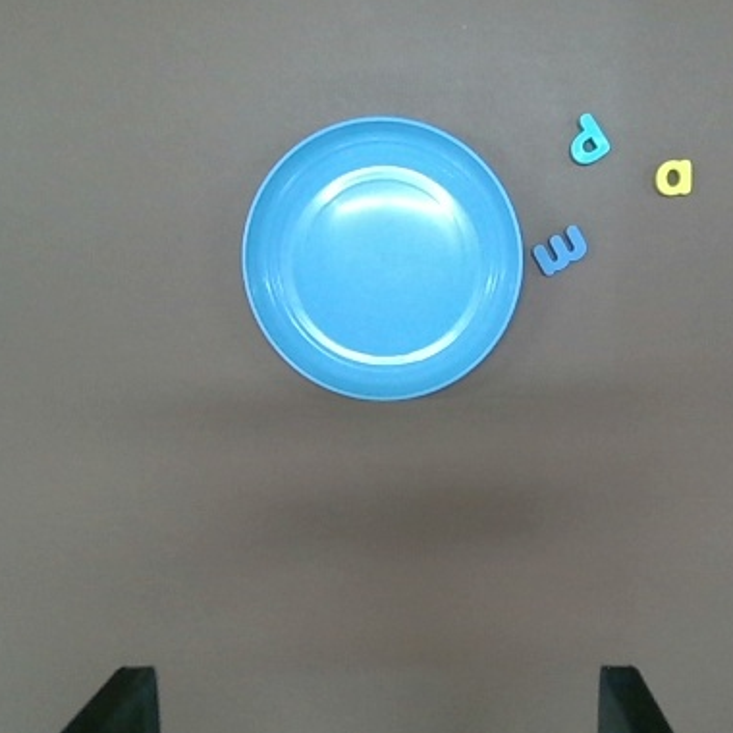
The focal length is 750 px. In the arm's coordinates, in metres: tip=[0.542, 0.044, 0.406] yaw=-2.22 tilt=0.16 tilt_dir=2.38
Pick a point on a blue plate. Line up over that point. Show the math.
Blue plate: pixel (386, 257)
Spot straight below the gripper: (423, 351)
Gap right in the picture: about -0.026 m
Gap up in the picture: about 0.068 m
Picture right, in the arm's axes = (cos(yaw), sin(yaw)) = (cos(-2.22), sin(-2.22)) = (-0.605, -0.797)
Picture up, in the arm's axes = (-sin(yaw), cos(yaw)) = (0.797, -0.605)
Move = gap right * picture right + gap up * picture up = -0.026 * (-0.605, -0.797) + 0.068 * (0.797, -0.605) = (0.070, -0.020) m
Target = tip + move = (0.542, 0.044) + (0.070, -0.020) = (0.612, 0.024) m
Distance to move = sqrt(0.070^2 + (-0.020)^2) = 0.073 m
Lined up to begin with (within 0.02 m)? 0.073 >= 0.02, so no
